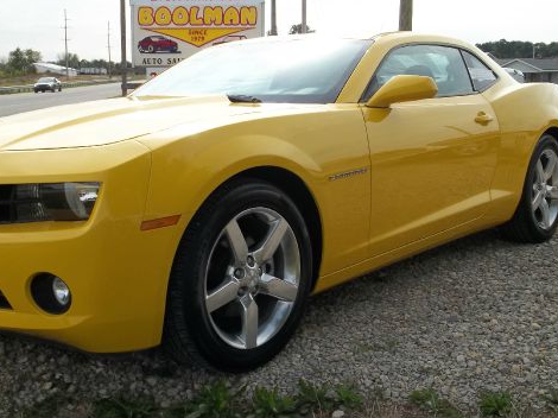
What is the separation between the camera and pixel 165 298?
245 centimetres

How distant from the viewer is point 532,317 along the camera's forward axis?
3363 mm

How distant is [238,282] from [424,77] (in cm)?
134

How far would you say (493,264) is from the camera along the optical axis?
4246 millimetres

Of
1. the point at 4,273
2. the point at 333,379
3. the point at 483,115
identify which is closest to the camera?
the point at 4,273

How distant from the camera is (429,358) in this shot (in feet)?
9.62

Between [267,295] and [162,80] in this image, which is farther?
[162,80]

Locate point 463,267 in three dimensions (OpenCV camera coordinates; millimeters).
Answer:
(1090, 347, 4171)

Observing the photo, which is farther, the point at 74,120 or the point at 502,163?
the point at 502,163

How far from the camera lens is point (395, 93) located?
10.6 ft

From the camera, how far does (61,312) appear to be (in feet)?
7.59

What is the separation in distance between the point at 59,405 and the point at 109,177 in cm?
94

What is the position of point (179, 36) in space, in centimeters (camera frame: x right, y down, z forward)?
(-196, -341, 1362)

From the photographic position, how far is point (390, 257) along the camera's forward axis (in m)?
3.46

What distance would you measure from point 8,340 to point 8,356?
0.15 metres

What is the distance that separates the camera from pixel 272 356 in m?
2.87

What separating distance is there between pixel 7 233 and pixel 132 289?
1.50 feet

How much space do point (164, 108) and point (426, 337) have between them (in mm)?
1553

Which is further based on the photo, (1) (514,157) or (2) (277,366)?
(1) (514,157)

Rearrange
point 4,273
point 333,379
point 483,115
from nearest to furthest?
1. point 4,273
2. point 333,379
3. point 483,115

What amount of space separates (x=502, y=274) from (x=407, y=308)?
84cm

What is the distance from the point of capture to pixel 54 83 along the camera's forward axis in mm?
58692

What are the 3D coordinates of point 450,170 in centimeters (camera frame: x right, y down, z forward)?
(91, -21, 375)
